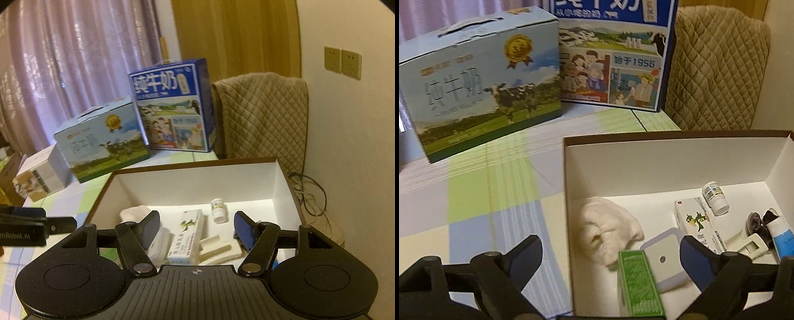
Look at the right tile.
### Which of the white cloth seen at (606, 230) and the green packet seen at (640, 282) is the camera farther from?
The white cloth

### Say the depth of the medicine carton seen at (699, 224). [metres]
Approx. 0.335 metres

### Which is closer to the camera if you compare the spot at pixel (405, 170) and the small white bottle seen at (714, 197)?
The small white bottle seen at (714, 197)

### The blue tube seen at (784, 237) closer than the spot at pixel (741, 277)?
No

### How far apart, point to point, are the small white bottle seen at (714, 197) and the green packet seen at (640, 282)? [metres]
Approx. 0.204 metres

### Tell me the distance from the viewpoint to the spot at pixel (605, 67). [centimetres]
Approx. 52.6 centimetres

